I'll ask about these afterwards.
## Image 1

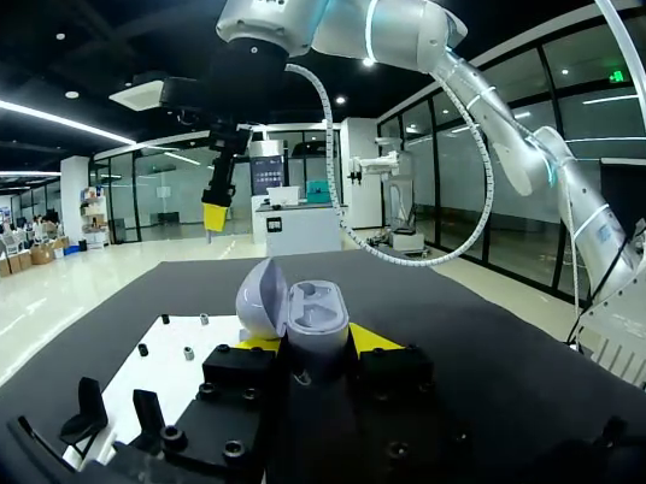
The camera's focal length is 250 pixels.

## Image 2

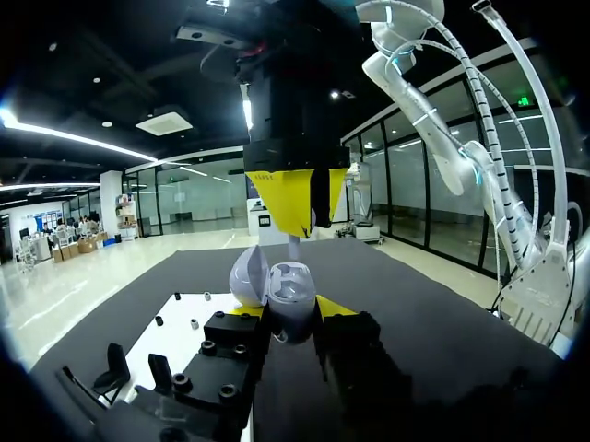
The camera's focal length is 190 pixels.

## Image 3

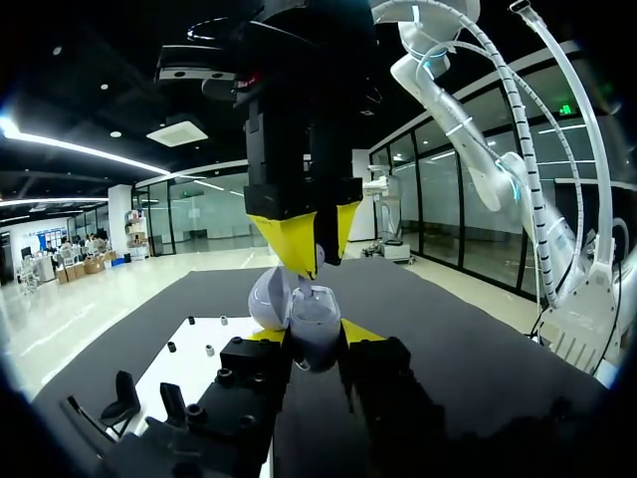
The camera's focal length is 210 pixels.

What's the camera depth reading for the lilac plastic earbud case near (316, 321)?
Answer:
approximately 4.2 in
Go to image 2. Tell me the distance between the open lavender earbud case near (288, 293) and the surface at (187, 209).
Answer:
approximately 215.9 in
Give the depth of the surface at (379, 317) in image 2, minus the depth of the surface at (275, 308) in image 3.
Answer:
5.0 in
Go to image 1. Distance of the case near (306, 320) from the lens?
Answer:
approximately 4.5 in
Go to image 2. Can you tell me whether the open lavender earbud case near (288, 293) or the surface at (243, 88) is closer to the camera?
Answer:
the open lavender earbud case near (288, 293)
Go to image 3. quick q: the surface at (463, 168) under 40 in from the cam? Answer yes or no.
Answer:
no
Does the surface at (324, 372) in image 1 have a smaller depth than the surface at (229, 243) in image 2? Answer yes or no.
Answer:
yes
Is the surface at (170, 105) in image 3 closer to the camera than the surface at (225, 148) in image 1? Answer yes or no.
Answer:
no
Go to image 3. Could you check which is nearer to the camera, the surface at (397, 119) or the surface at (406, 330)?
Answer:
the surface at (406, 330)
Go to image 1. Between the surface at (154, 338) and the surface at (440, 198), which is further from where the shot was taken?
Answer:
the surface at (440, 198)
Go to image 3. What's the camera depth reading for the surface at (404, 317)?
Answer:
approximately 11.7 in
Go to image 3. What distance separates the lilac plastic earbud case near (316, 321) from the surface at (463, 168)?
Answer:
approximately 116.8 in
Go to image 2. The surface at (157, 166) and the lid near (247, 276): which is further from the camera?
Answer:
the surface at (157, 166)
